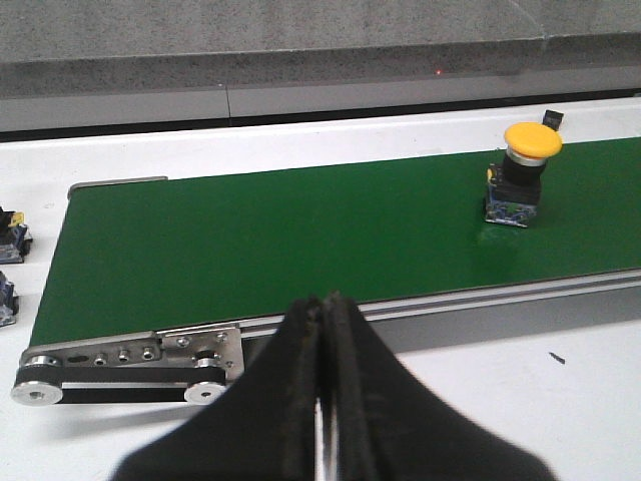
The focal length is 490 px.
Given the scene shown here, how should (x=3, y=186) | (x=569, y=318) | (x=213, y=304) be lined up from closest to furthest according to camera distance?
(x=213, y=304) → (x=569, y=318) → (x=3, y=186)

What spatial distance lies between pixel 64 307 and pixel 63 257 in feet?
0.152

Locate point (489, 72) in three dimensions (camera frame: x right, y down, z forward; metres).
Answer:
(0.201, -0.175, 0.593)

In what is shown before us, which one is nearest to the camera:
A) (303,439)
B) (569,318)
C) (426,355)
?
(303,439)

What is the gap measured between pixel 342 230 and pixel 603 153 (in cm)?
26.1

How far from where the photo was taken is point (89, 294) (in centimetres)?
32.8

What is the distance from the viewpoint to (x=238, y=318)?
318 mm

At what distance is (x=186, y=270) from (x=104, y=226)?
0.080 metres

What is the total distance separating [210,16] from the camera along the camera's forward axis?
584 millimetres

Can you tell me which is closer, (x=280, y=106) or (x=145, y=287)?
(x=145, y=287)

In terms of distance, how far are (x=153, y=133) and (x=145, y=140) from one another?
0.054ft

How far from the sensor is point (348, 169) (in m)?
0.428

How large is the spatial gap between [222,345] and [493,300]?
19.0cm

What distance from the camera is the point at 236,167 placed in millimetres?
535

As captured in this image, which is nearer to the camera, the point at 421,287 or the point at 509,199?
the point at 421,287

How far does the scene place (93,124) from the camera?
1.866 feet

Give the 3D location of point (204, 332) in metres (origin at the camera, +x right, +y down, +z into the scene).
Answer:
(-0.074, 0.072, 0.313)

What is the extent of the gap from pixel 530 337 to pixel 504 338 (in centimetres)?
2.1

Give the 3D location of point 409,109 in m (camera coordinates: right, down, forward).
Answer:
(0.111, -0.138, 0.625)

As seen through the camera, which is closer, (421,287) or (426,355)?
(421,287)

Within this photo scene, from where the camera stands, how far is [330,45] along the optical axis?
0.540m

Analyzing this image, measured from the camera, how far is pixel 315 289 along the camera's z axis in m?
0.335

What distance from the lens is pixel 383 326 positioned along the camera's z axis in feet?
1.307
